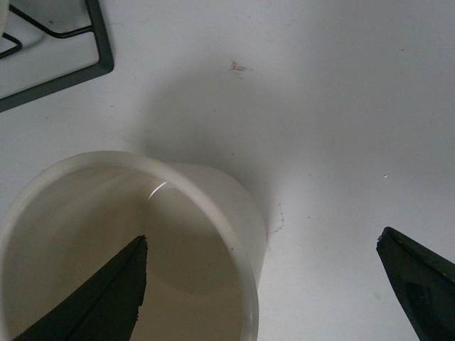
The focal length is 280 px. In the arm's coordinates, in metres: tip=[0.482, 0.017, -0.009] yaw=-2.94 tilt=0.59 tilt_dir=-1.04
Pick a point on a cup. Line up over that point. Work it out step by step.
Cup: pixel (214, 206)
Where the gripper would land: (250, 237)
Offset right in the picture ≈ -0.008 m
Offset up in the picture ≈ 0.012 m
Picture right, in the arm's axes = (cos(yaw), sin(yaw)) = (cos(-2.94), sin(-2.94)) = (-0.980, -0.200)
Picture up, in the arm's axes = (-sin(yaw), cos(yaw)) = (0.200, -0.980)
Move = offset right × picture right + offset up × picture up = -0.008 × (-0.980, -0.200) + 0.012 × (0.200, -0.980) = (0.010, -0.010) m
New position = tip + move = (0.482, 0.017) + (0.010, -0.010) = (0.492, 0.007) m
Length of the move = √(0.010² + (-0.010)²) = 0.014 m
Lined up before the move (within 0.02 m)? 0.014 < 0.02, so yes
